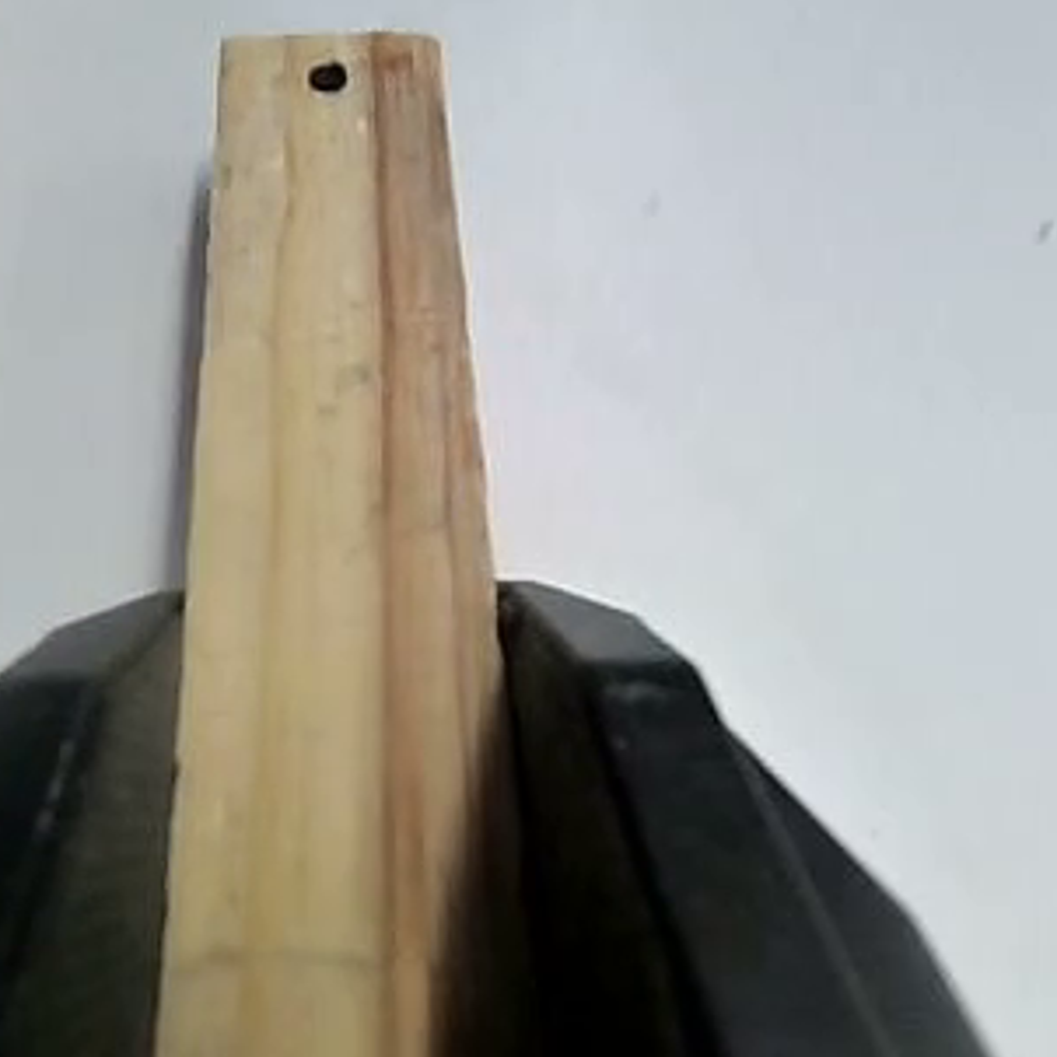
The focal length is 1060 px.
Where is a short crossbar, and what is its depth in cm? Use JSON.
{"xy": [323, 341], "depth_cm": 10.6}
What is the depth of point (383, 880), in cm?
7.8
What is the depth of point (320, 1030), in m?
0.073
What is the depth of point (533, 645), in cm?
8.5
